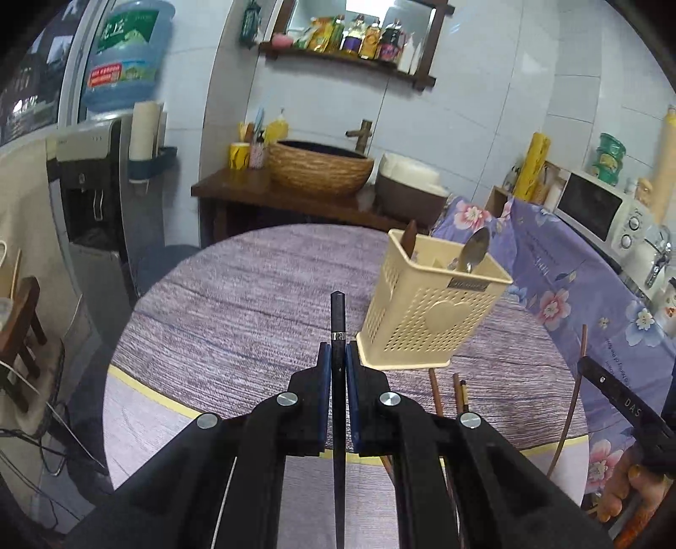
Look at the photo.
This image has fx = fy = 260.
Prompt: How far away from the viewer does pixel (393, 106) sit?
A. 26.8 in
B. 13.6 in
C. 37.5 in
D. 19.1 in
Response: C

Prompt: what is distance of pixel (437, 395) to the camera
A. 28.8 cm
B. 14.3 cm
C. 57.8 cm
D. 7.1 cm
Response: A

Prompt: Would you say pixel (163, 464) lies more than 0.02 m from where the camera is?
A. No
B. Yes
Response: B

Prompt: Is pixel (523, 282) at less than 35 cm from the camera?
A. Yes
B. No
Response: B

